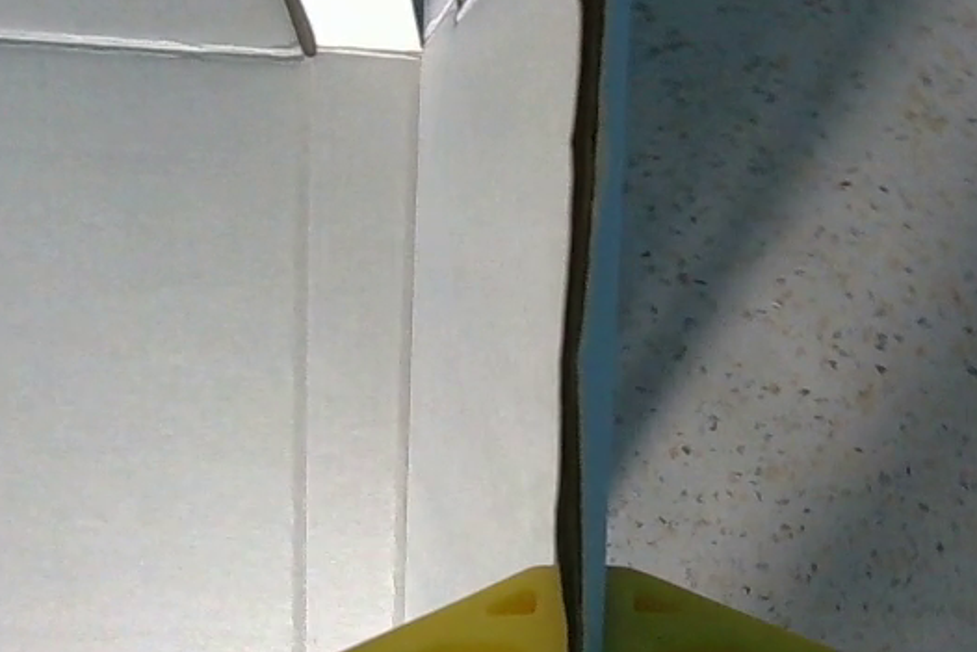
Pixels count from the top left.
**Lateral shift needed to align the end effector with the box at column 197, row 346? Answer in a sentence.**
The lateral shift required before the jaws line up with the box at column 197, row 346 is 10.6 cm left.

**If the hand keeps moving straight where it points, how far until the fingertips are level with the box at column 197, row 346? Answer in a sentence.**
The remaining forward travel before the fingers are even with the box at column 197, row 346 is 11.1 cm.

